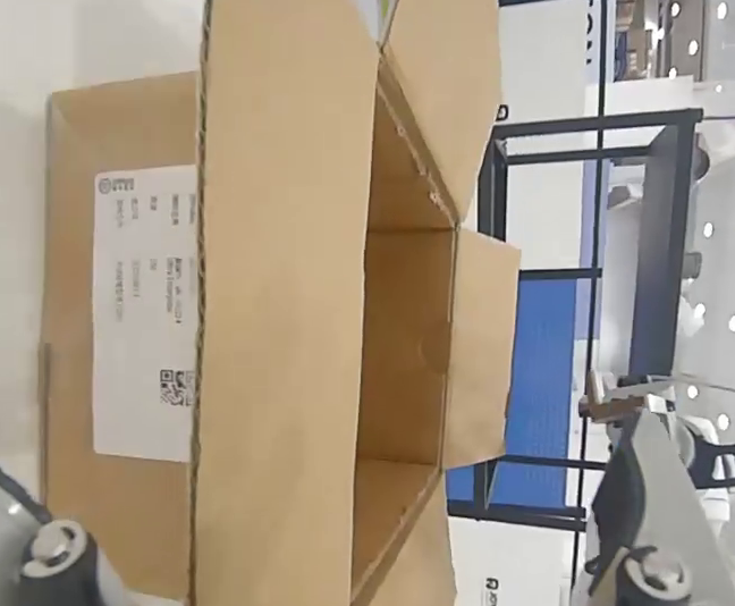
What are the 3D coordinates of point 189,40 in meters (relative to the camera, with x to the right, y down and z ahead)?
(-0.116, -0.171, 0.380)

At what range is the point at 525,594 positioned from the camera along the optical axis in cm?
326.7

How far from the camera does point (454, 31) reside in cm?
27.7

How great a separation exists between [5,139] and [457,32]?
0.214 metres

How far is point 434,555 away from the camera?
39.0 cm

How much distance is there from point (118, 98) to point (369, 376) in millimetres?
297

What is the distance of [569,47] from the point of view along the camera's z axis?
9.714 ft

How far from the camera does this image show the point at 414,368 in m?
0.471

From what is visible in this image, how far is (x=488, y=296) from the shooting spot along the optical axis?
1.670 feet

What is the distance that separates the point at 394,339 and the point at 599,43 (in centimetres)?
300.3

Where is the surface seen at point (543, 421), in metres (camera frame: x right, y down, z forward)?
(1.057, 0.701, 3.181)

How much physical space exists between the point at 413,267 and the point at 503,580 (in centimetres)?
348.0

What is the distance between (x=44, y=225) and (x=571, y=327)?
3128 mm

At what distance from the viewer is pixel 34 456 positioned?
24.0 cm

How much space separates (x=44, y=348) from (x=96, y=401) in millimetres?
36

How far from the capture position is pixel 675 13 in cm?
517.1

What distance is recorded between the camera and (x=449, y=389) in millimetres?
466

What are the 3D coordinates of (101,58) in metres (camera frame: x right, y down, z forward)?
(-0.139, -0.127, 0.301)
